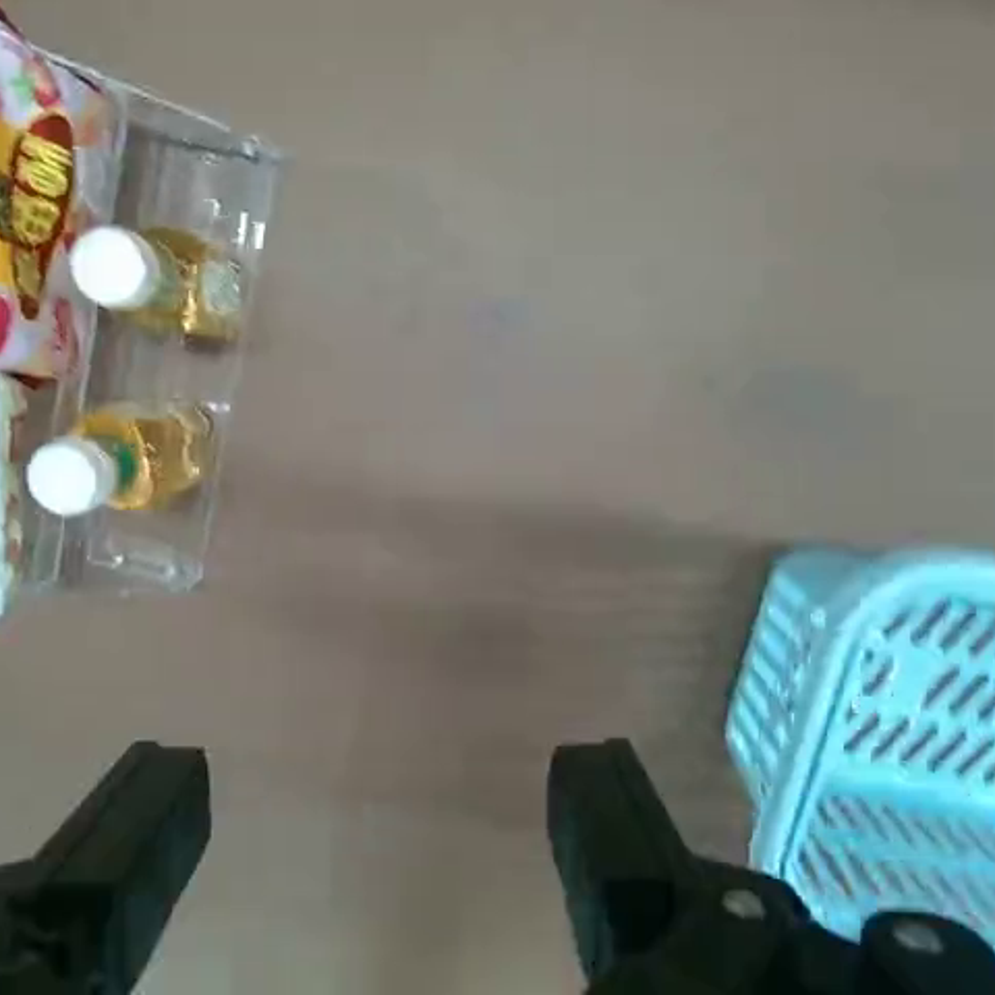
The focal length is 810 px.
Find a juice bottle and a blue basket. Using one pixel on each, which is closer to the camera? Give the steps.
Juice bottle: at (127, 457), depth ~ 46.4 cm
Blue basket: at (911, 714), depth ~ 60.1 cm
Depths: 46.4 < 60.1
Answer: juice bottle
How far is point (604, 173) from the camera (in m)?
0.543
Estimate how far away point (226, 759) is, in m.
0.626
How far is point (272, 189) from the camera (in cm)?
55.1
